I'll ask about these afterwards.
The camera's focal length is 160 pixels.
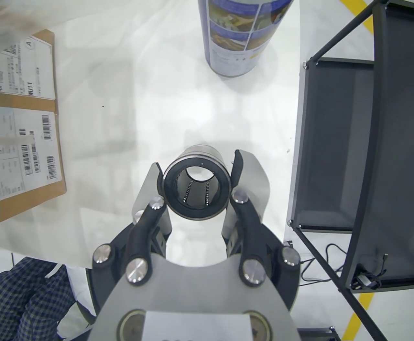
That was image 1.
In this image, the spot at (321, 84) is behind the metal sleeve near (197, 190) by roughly 52.8 centimeters.
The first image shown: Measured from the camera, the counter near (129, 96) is 19.5 centimeters away.
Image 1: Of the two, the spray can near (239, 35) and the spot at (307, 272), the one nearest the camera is the spray can near (239, 35).
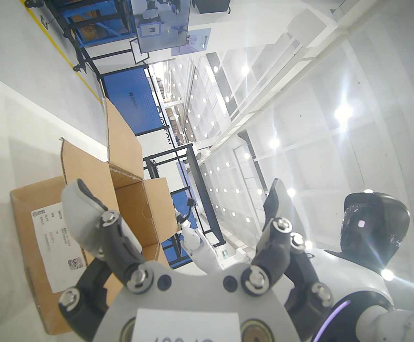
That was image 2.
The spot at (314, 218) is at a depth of 489.9 centimeters.
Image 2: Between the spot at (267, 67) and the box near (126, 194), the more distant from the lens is the spot at (267, 67).
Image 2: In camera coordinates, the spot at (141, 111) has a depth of 321.0 centimeters.
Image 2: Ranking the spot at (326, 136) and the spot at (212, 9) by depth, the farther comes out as the spot at (326, 136).
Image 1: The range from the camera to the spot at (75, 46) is 18.8 centimeters.
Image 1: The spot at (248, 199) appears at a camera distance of 8.6 centimeters.
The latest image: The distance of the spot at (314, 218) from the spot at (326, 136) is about 263.3 centimeters.
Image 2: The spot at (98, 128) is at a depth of 246.6 centimeters.
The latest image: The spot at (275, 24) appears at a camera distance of 318.0 centimeters.
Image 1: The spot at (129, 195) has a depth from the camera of 22.4 centimeters.
